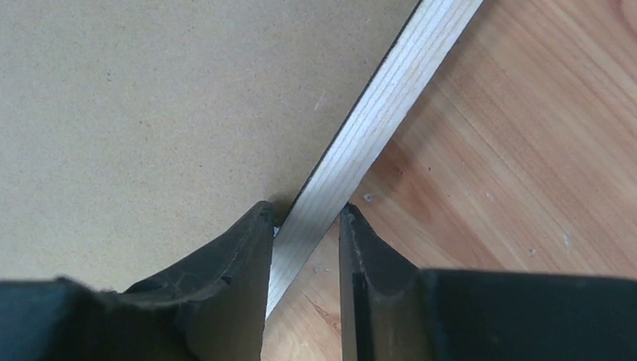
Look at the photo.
farther object (the point at column 314, row 182 | the point at column 78, row 200)	point at column 78, row 200
the point at column 636, row 182 observed depth (cm)	13.7
the point at column 307, row 138 depth from viewpoint (cm)	14.8
range the point at column 636, row 182 to the point at column 152, row 192 (cm)	18.3
the point at column 364, row 131 camera range (cm)	13.4
the point at column 152, row 192 depth (cm)	16.6
the point at column 227, row 78 depth estimate (cm)	14.4
